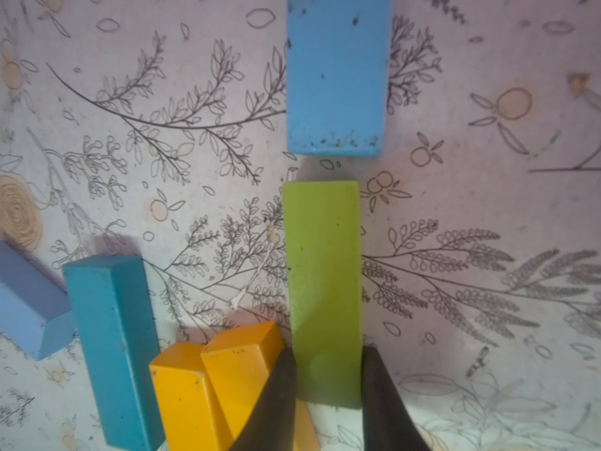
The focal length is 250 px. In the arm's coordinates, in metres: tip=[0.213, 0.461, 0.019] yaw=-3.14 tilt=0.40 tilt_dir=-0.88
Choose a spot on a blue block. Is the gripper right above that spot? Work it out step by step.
Blue block: at (336, 77)
Where the gripper would land: (329, 365)
Offset right in the picture ≈ 0.004 m
Offset up in the picture ≈ 0.090 m
Picture right, in the arm's axes = (cos(yaw), sin(yaw)) = (cos(-3.14), sin(-3.14)) = (-1.000, -0.002)
Picture up, in the arm's axes = (-sin(yaw), cos(yaw)) = (0.002, -1.000)
Move = offset right · picture right + offset up · picture up = 0.004 · (-1.000, -0.002) + 0.090 · (0.002, -1.000) = (-0.004, -0.090) m
New position = tip + move = (0.213, 0.461) + (-0.004, -0.090) = (0.209, 0.371) m
Distance to move = √((-0.004)² + (-0.090)²) = 0.090 m
Lined up (within 0.02 m)? 0.090 ≥ 0.02, so no
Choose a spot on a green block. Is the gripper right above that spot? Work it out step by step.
Green block: at (323, 273)
Where the gripper would land: (329, 365)
Offset right in the picture ≈ 0.000 m
Offset up in the picture ≈ 0.037 m
Picture right, in the arm's axes = (cos(yaw), sin(yaw)) = (cos(-3.14), sin(-3.14)) = (-1.000, -0.002)
Picture up, in the arm's axes = (-sin(yaw), cos(yaw)) = (0.002, -1.000)
Move = offset right · picture right + offset up · picture up = 0.000 · (-1.000, -0.002) + 0.037 · (0.002, -1.000) = (0.000, -0.037) m
New position = tip + move = (0.213, 0.461) + (0.000, -0.037) = (0.213, 0.424) m
Distance to move = √(0.000² + (-0.037)²) = 0.037 m
Lined up (within 0.02 m)? 0.037 ≥ 0.02, so no
